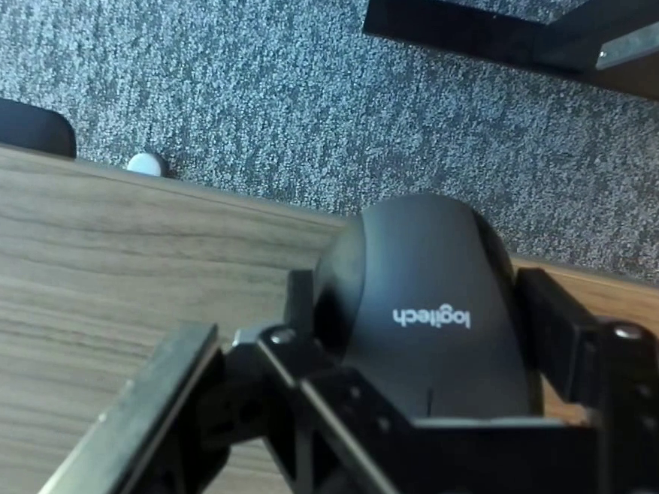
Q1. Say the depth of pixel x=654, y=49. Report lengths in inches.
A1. About 13 in from the camera.

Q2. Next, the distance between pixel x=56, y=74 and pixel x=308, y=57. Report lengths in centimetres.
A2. ~42 cm

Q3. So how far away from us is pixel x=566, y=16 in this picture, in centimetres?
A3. It's 73 cm away.

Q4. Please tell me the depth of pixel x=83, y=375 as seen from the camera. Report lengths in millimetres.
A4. 230 mm from the camera.

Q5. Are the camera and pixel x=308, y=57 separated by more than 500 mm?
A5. yep

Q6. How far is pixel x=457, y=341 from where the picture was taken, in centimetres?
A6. Roughly 15 cm.

